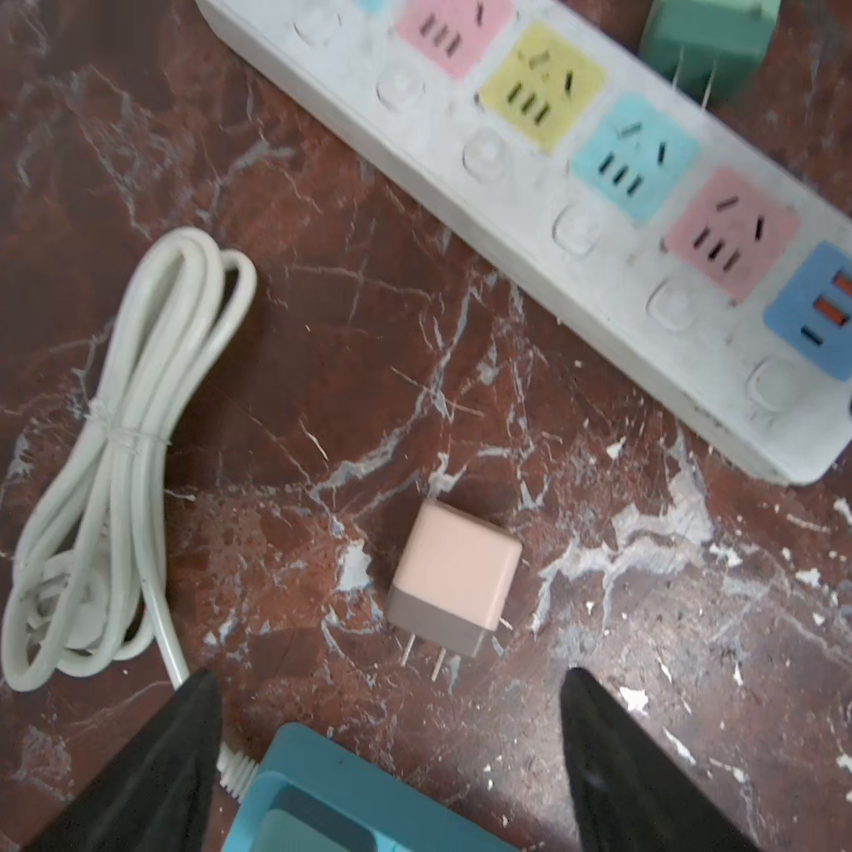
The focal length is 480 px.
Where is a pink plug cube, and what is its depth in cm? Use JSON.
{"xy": [454, 576], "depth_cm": 17.6}
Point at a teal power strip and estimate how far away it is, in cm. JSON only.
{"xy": [347, 797], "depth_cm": 18.2}
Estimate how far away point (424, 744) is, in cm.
20.3
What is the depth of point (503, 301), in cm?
20.5
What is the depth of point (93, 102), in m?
0.227
